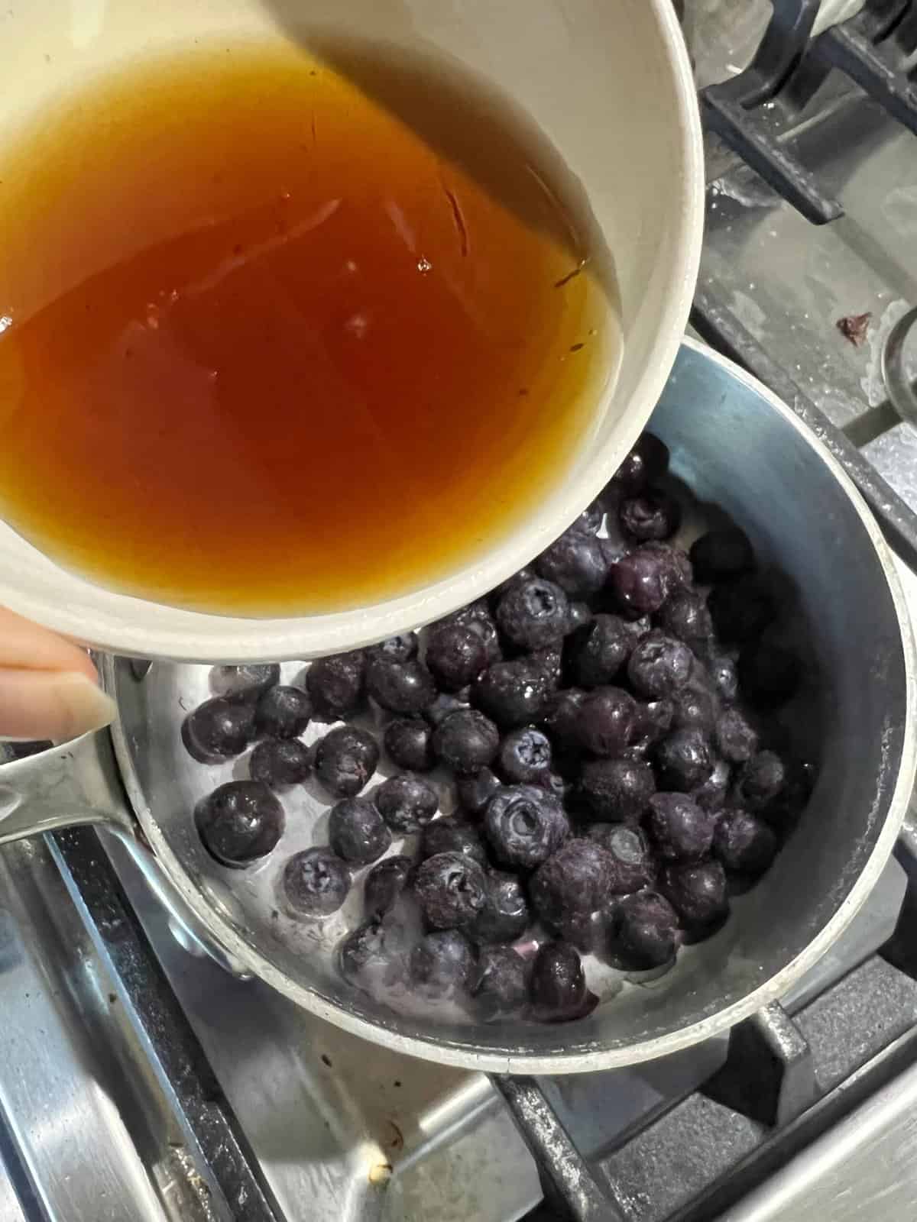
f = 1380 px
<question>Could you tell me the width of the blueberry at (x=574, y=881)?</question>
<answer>1.7 centimeters</answer>
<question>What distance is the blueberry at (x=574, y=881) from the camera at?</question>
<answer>25.0 centimeters</answer>
